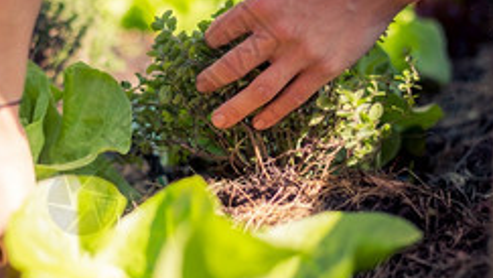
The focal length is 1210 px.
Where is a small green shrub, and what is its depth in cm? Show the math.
Location: (299, 136)
Edges: (132, 96), (437, 108)
Apparent span = √((437 − 132)² + (108 − 96)²) = 305 px
Real span ≈ 24.2 cm
Depth = focal length × real span / apparent span = 1210 × 24.2 / 305 = 96.0 cm
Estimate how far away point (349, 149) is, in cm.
96.7
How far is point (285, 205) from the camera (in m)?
0.90
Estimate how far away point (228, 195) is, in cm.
93.3
